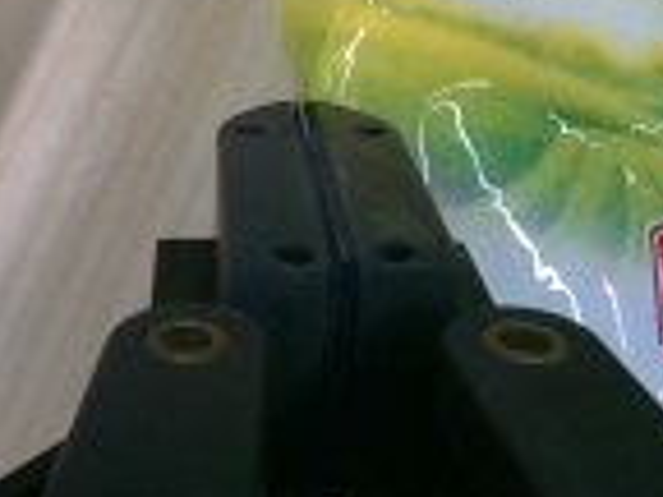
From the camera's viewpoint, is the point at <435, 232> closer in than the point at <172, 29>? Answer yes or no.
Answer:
yes
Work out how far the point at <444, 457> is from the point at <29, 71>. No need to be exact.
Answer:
8cm
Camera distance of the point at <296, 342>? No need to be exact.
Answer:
8cm
